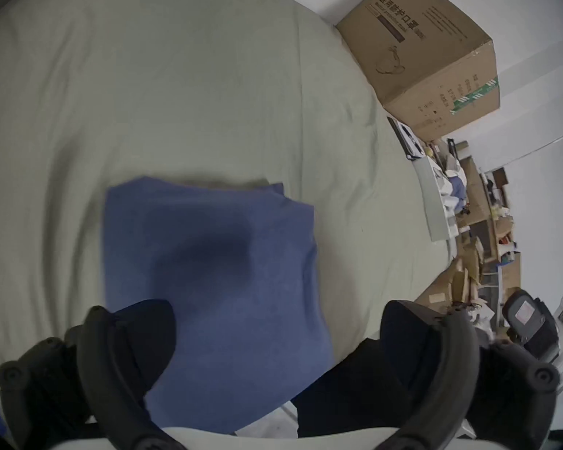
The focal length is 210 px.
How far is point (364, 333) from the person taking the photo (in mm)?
282

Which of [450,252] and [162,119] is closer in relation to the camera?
[162,119]

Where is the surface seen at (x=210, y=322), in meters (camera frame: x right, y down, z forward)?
(-0.061, 0.086, 0.162)

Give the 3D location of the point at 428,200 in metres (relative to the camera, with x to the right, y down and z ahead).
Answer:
(0.469, -0.069, 0.551)

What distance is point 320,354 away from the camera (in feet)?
0.725

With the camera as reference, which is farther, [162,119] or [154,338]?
[162,119]

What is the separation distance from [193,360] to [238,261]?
0.328 ft

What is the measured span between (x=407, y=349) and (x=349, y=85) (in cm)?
59.5

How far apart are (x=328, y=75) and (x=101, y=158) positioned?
0.493 metres

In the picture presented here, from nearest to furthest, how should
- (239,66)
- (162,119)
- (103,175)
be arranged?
(103,175) → (162,119) → (239,66)

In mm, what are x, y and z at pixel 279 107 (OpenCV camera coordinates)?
(-3, -175, 276)

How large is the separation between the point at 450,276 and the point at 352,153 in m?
1.151

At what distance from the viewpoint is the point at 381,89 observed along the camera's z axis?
1.907 feet

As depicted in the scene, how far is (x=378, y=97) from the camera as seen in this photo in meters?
0.598

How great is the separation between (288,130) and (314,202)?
112mm

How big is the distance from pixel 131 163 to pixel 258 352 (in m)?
0.217

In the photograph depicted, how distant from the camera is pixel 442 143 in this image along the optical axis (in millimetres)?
956

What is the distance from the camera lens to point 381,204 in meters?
0.381

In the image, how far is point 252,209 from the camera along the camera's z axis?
0.204 metres

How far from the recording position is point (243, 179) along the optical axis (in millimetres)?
218

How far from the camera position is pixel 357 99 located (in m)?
0.456

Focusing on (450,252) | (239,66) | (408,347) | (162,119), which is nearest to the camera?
(408,347)

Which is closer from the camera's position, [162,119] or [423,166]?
[162,119]
